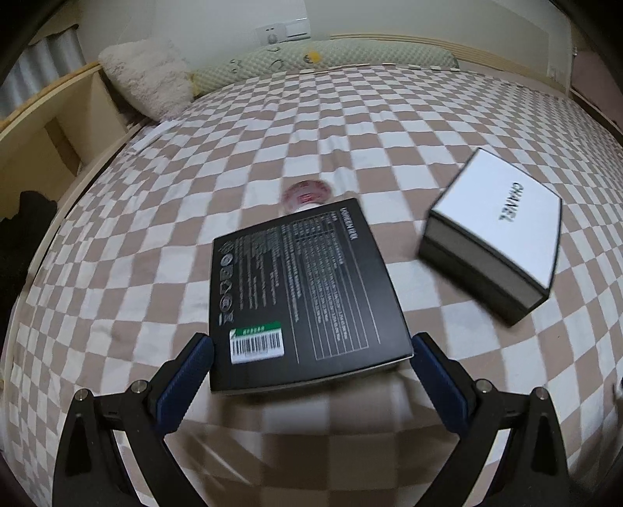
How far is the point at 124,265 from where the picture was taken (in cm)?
20.3

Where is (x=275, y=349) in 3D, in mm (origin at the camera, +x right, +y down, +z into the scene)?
(-16, 39, 109)

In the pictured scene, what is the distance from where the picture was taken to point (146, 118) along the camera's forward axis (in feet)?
1.691

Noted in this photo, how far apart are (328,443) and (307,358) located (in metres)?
0.060

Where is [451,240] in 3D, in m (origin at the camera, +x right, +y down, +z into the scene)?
(0.086, -0.016, 0.127)

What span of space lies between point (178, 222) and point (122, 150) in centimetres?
48.8

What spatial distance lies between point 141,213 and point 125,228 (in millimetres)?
28

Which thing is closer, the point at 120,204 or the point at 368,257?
the point at 368,257

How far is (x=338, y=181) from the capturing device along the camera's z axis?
0.721 ft

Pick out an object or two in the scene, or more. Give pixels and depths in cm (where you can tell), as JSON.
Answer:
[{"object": "long green bolster", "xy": [331, 58]}, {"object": "flat black box", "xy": [303, 292], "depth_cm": 12.1}, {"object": "wooden shelf", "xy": [50, 128]}, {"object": "bed", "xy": [155, 253], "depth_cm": 20.5}, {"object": "fluffy white pillow", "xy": [148, 82]}]

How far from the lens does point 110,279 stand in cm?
19.4

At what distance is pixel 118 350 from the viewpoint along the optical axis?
0.152m

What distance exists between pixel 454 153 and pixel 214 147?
328 mm

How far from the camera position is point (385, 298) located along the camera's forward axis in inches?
4.38

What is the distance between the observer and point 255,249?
14.3 centimetres

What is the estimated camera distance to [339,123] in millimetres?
292

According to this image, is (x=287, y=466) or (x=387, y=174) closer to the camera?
(x=287, y=466)

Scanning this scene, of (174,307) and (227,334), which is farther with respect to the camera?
(174,307)
